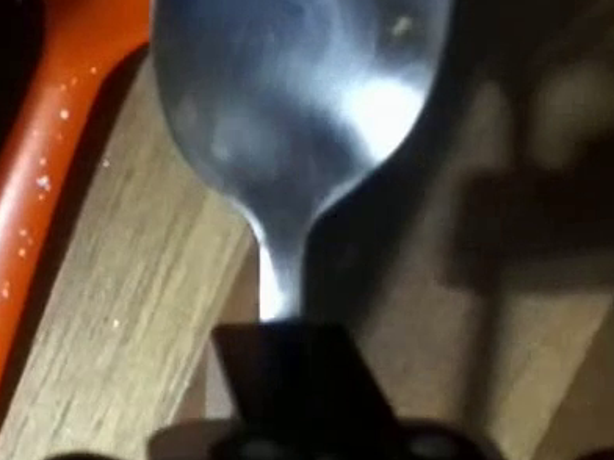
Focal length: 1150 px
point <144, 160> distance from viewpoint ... 22.9 cm.
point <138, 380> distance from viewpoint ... 23.6 cm.
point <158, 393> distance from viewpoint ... 23.7 cm.
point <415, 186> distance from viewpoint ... 23.5 cm.
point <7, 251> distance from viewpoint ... 22.2 cm.
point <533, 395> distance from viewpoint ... 24.1 cm.
